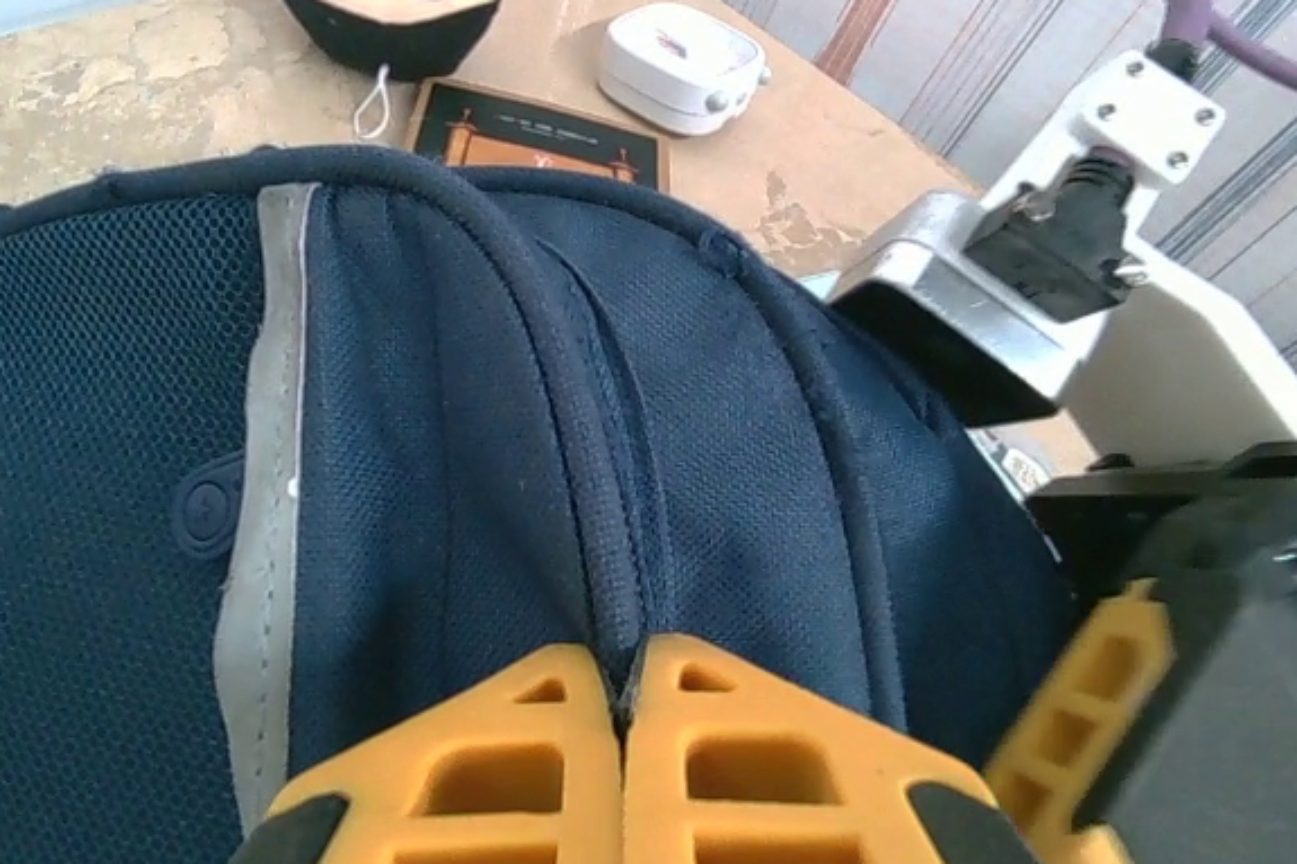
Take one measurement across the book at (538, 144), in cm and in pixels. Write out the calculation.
Physical span ≈ 14.6 cm
Edge pixels: (415, 114), (667, 176)
Apparent span = √((667 - 415)² + (176 - 114)²) = 260 px
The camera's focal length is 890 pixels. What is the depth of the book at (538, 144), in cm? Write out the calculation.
Distance from the camera = focal length · physical span / apparent span = 890 · 14.6 / 260 = 50.0 cm
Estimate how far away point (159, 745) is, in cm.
11.3
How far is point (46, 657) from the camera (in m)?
0.117
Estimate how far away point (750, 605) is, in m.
0.108
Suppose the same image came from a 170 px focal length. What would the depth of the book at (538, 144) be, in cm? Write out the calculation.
Distance from the camera = focal length · physical span / apparent span = 170 · 14.6 / 260 = 9.5 cm
